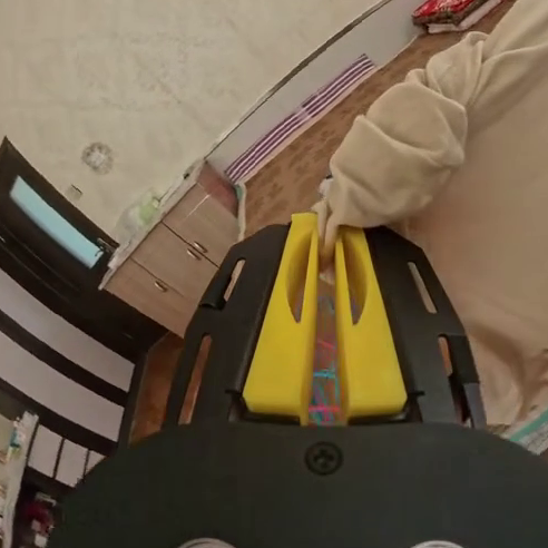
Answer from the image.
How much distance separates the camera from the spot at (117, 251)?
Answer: 233.0 centimetres.
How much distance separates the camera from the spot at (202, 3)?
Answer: 138.5 centimetres.
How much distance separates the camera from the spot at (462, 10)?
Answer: 103.8 centimetres.
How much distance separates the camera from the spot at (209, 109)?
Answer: 185.4 centimetres.
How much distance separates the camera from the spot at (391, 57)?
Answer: 159.8 centimetres.
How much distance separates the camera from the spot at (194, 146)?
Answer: 201.6 centimetres.
